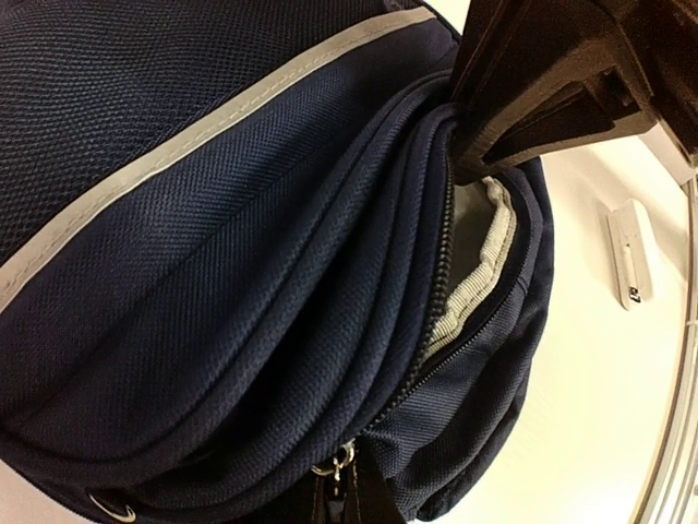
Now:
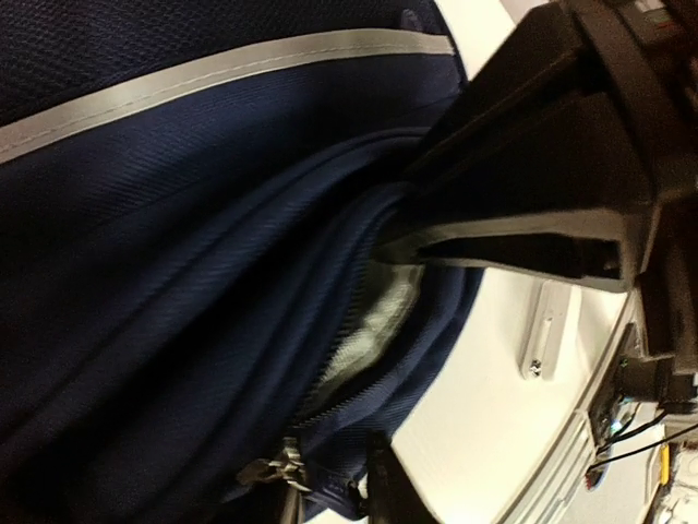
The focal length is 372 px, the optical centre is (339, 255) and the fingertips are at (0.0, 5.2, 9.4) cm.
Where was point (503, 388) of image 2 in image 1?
[613, 324]
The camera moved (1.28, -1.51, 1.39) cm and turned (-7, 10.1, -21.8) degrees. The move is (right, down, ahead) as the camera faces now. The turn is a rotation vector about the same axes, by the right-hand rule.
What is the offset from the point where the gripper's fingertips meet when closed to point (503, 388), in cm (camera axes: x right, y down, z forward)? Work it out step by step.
Same point in image 1: (613, 324)
Lens distortion: too large to triangulate
Depth by eye ~ 29.2 cm
Right of the camera ~ 14.4 cm
Down from the camera ~ 11.7 cm
Offset = (right, down, depth) - fingertips = (14.4, 11.7, 29.2) - (0.0, 5.2, 9.4) = (14.4, 6.5, 19.8) cm
Would the fingertips close on that exact spot? no
